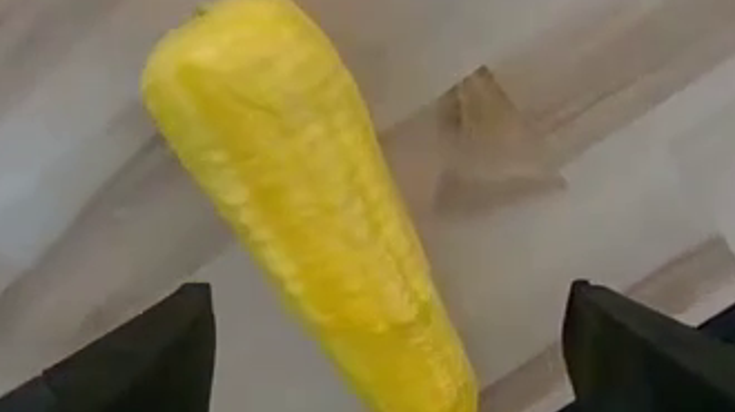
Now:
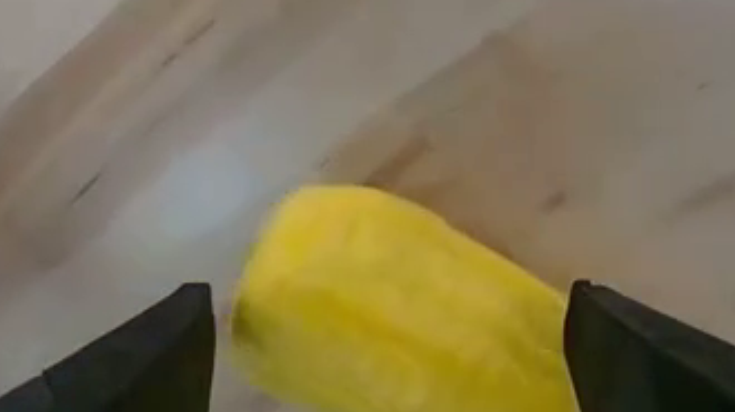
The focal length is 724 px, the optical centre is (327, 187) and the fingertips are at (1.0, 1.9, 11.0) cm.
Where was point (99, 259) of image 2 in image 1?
out of view
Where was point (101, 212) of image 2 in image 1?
out of view
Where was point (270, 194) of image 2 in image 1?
[72, 157]
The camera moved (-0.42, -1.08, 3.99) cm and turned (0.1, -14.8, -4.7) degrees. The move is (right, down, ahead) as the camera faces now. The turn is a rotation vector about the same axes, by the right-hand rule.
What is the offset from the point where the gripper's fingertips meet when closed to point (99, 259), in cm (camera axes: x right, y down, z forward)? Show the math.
Same point in image 1: out of view, so can't triangulate
Estimated depth ~ 16.3 cm
Right of the camera = (x - centre x) * depth / focal length = (99 - 327) * 16.3 / 724 = -5.1 cm
Down from the camera = (y - centre y) * depth / focal length = (259 - 187) * 16.3 / 724 = 1.6 cm
From the fingertips = (right, down, depth) - fingertips = (-5.1, 1.6, 16.3) - (1.0, 1.9, 11.0) = (-6.1, -0.3, 5.3) cm
Between the fingers? no
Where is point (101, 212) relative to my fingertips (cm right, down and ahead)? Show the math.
Same point in image 1: out of view, so can't triangulate
Estimated depth ~ 15.9 cm
Right of the camera = (x - centre x) * depth / focal length = (101 - 327) * 15.9 / 724 = -5.0 cm
Down from the camera = (y - centre y) * depth / focal length = (212 - 187) * 15.9 / 724 = 0.5 cm
From the fingertips = (right, down, depth) - fingertips = (-5.0, 0.5, 15.9) - (1.0, 1.9, 11.0) = (-6.0, -1.4, 4.9) cm
Between the fingers? no
